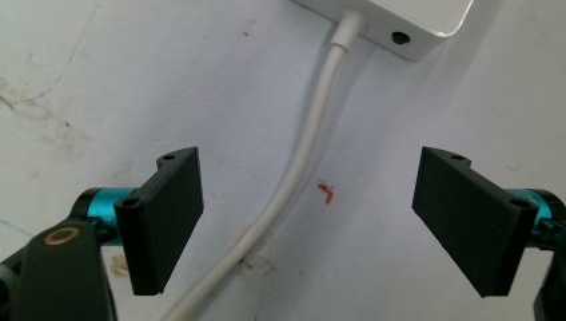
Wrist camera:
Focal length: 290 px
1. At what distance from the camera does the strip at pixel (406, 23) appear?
12.7 centimeters
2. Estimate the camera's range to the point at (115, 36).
15.2 centimeters
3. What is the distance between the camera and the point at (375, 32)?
14.3 centimeters
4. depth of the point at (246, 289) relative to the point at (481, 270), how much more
8.0 centimeters
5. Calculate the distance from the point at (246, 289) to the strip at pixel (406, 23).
15.1 centimeters
